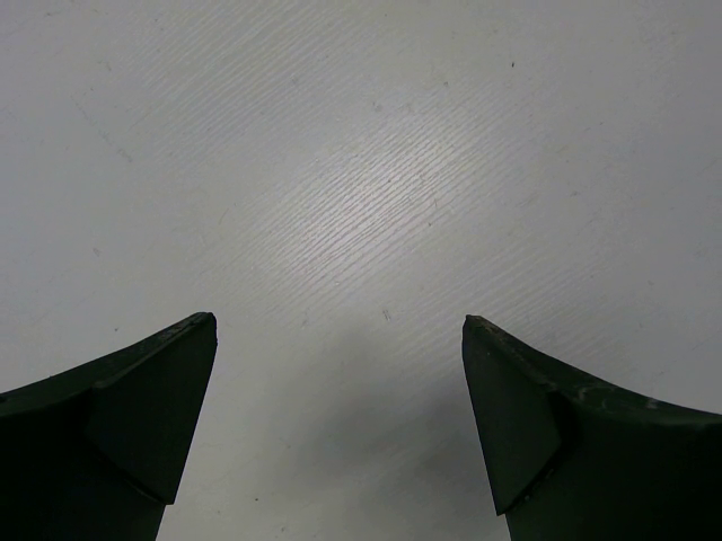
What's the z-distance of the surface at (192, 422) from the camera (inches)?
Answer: 5.1 inches
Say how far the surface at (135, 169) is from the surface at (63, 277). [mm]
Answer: 86 millimetres
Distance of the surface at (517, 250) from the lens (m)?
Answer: 0.248 metres
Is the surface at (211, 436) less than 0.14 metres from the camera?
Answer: No
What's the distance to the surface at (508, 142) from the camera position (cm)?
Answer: 25.1 centimetres
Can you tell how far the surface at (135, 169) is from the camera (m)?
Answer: 0.282 metres
